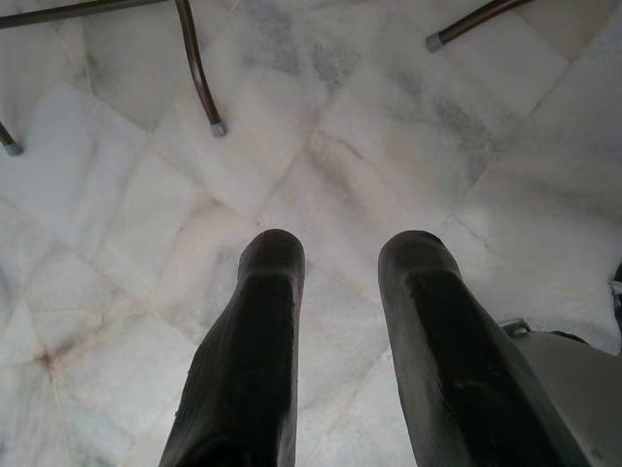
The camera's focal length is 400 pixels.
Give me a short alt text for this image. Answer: Open dark gripper fingers above a pale stone floor
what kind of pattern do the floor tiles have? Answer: Marble-like veining and blotches
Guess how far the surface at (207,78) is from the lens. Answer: 29.1 inches
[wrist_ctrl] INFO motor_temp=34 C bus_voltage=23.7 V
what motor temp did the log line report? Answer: The log line reported a motor temperature of 34 C.
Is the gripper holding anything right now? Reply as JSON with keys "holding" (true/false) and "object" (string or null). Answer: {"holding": false, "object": null}
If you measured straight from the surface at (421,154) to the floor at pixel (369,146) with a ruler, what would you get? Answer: 3.3 inches
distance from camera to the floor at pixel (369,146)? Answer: 26.4 inches
